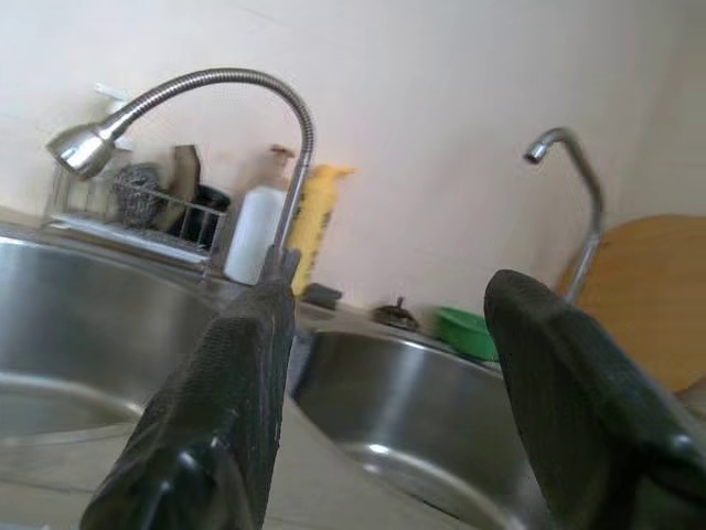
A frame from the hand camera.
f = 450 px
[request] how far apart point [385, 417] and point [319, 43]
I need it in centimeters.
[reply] About 50.5 cm.
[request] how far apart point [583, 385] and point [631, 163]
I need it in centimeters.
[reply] About 92.1 cm.
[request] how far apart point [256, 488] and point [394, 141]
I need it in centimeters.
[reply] About 61.9 cm.
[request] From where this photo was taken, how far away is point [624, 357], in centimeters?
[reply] About 6.4 cm.
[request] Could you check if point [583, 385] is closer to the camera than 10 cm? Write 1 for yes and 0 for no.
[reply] 1
